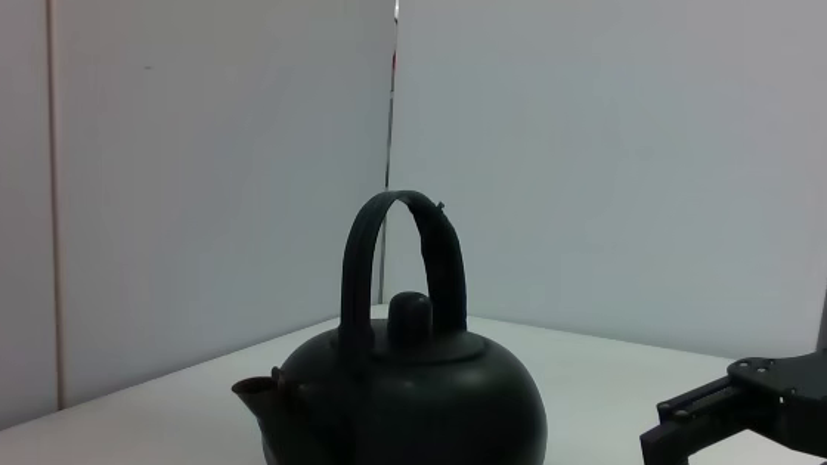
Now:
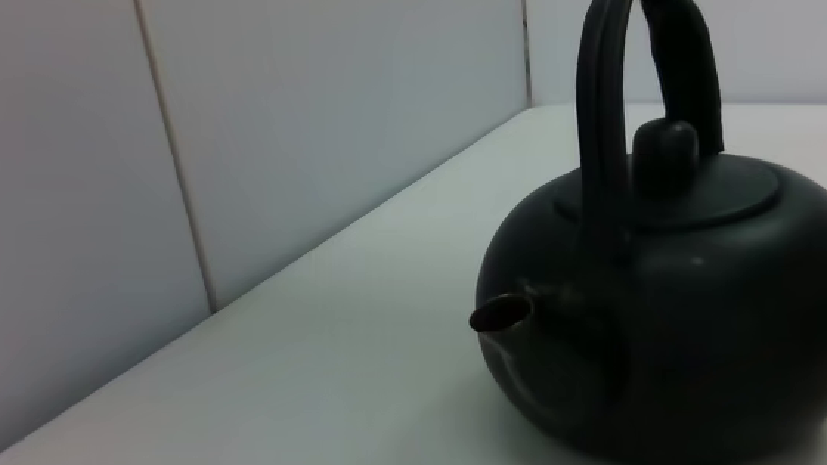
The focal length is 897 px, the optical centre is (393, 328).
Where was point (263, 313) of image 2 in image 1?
[104, 416]
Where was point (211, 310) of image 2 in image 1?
[59, 407]
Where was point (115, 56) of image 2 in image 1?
[22, 189]
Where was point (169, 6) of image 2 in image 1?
[74, 161]
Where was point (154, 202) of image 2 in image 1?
[28, 309]
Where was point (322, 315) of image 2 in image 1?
[154, 423]
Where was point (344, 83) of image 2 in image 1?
[215, 247]
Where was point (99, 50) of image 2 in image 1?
[9, 183]
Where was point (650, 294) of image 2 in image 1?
[376, 403]
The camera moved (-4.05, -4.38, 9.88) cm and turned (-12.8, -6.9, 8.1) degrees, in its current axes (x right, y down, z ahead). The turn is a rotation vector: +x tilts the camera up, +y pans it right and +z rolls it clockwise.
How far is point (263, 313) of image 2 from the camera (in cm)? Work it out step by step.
In image 1: (104, 416)
Lens distortion: small
With the camera's turn undone = (104, 416) rotated by (12.8, 6.9, -8.1) degrees = (220, 247)
Shift in y = 247 − 313 = -66 px
Pixels from centre = 247 − 328 = -81 px
Depth = (focal length × move down − pixels from centre × move ahead) / shift = (897 × (-4.38) − (-81) × 9.88) / (-66) = (-3928.86 − (-800.28)) / (-66) = -3128.58 / (-66) = 47.4 cm
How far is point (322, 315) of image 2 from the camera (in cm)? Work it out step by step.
In image 1: (154, 423)
Lens distortion: small
With the camera's turn undone = (154, 423) rotated by (12.8, 6.9, -8.1) degrees = (268, 247)
Shift in y = 247 − 315 = -68 px
Pixels from centre = 247 − 328 = -81 px
Depth = (focal length × move down − pixels from centre × move ahead) / shift = (897 × (-4.38) − (-81) × 9.88) / (-68) = (-3928.86 − (-800.28)) / (-68) = -3128.58 / (-68) = 46.0 cm
